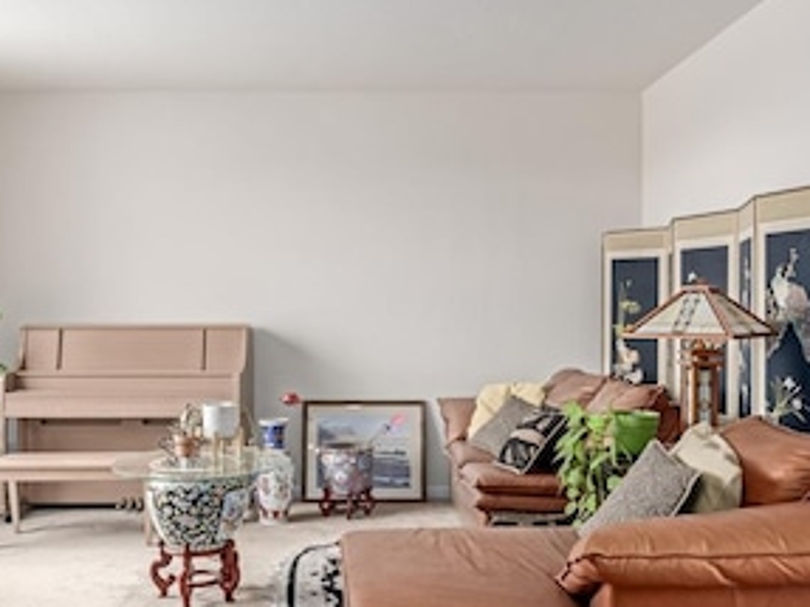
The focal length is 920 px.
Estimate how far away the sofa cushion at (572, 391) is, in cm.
540.8
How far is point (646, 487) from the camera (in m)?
2.82
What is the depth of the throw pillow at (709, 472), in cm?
276.8
